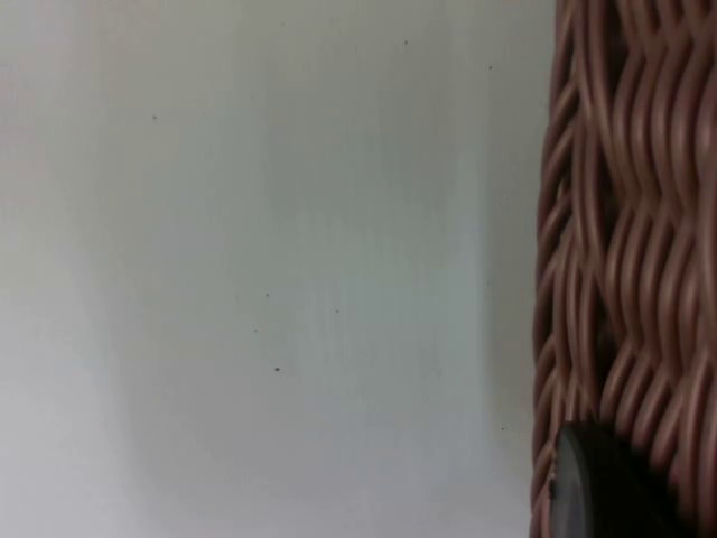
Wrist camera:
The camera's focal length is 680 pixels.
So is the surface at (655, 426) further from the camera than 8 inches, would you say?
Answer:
No.
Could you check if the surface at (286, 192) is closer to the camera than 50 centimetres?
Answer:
Yes.
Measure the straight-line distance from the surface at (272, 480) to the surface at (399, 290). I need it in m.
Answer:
0.08 metres.
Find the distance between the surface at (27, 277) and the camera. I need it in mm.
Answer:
197 millimetres.
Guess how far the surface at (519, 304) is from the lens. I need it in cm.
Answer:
26 centimetres.
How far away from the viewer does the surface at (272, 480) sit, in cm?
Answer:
24 centimetres.
